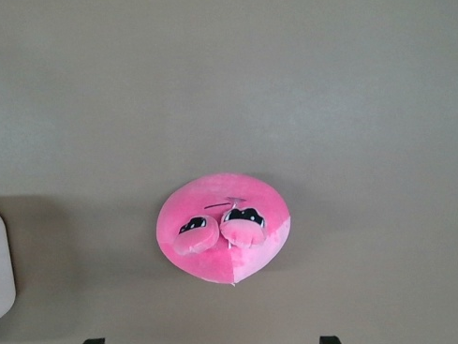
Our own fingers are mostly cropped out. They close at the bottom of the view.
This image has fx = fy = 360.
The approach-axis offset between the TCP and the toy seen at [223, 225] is 26 centimetres.
